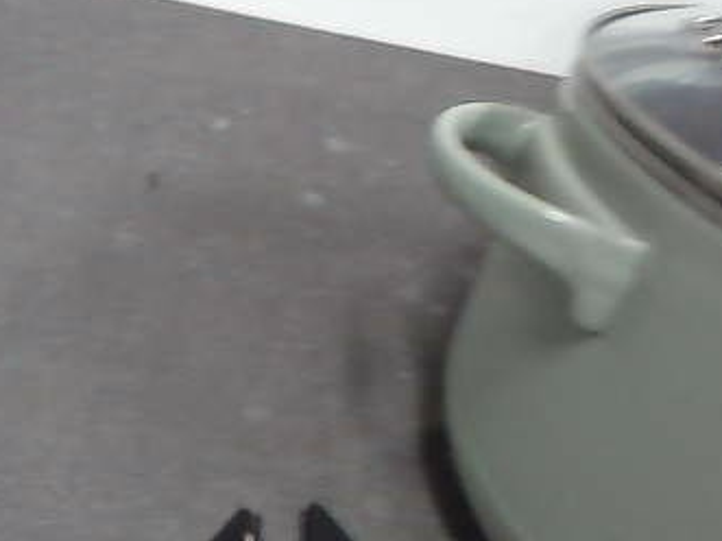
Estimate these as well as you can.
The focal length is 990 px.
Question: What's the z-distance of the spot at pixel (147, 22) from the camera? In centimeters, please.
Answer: 66.7 cm, roughly.

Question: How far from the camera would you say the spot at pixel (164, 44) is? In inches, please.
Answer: 25.0 in.

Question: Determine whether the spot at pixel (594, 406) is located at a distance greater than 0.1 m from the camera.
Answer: yes

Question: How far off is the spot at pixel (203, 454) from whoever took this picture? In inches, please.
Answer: That's 12.3 in.

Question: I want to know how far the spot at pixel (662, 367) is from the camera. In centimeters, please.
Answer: About 22.1 cm.

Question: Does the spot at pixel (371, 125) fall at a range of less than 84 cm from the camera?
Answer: yes

